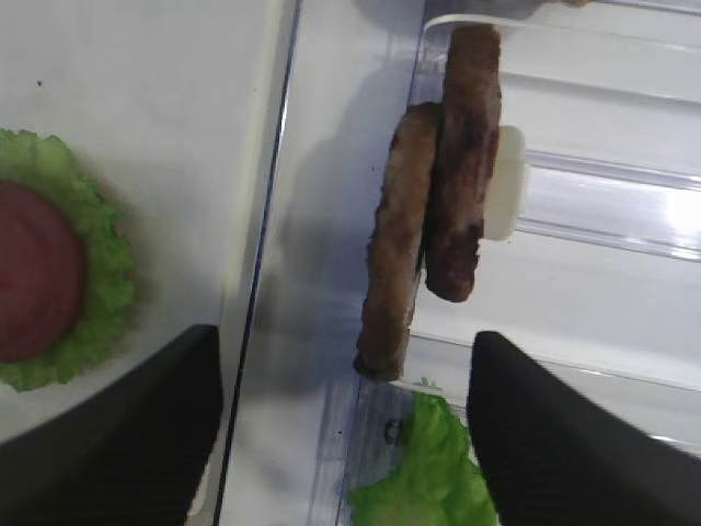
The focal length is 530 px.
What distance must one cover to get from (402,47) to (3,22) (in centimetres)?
18.7

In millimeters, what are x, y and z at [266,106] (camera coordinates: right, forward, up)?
(-39, 240, 63)

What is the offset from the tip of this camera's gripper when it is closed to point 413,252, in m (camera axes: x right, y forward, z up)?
(0.017, 0.025, 0.023)

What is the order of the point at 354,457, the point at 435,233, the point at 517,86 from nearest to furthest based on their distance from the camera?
the point at 435,233
the point at 517,86
the point at 354,457

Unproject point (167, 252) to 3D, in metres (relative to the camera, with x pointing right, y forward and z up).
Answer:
(-0.087, 0.249, -0.003)

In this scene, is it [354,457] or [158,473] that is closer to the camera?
[158,473]

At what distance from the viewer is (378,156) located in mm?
237

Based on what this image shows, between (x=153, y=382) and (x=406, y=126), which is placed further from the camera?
(x=406, y=126)

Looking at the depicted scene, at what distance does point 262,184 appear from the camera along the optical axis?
24.3 cm

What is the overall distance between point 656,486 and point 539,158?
0.18m

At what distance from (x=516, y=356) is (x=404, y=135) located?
0.07 m

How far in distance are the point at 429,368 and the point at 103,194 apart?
17.1 centimetres

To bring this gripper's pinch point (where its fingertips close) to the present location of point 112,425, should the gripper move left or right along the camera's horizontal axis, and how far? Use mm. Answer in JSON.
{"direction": "left", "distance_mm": 33}

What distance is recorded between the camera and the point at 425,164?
0.481ft

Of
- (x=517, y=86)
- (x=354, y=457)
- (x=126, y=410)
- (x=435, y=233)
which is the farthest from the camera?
(x=354, y=457)

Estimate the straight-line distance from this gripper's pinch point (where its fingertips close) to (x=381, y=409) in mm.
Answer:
133

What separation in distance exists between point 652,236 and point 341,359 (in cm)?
14.3

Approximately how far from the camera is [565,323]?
0.760ft

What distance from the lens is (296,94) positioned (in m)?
0.24

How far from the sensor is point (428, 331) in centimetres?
24.0

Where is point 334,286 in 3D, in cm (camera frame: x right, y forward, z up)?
(-0.9, 24.4, -1.8)

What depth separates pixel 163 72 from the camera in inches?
9.60

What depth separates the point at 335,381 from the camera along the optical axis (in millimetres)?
247

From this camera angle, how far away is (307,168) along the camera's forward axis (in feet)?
0.79

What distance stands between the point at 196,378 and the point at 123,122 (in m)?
0.18

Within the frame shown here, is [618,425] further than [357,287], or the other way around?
[357,287]

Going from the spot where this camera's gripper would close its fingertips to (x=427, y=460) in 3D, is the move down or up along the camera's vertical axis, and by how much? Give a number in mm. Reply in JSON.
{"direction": "down", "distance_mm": 48}
